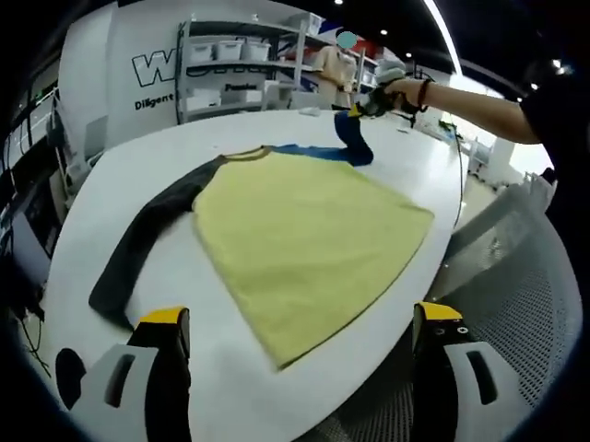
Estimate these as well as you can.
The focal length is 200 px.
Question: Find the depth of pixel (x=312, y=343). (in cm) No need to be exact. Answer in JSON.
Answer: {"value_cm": 15}

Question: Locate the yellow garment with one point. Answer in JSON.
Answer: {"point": [300, 235]}

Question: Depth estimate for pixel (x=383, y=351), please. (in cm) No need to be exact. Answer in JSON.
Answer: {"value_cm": 14}

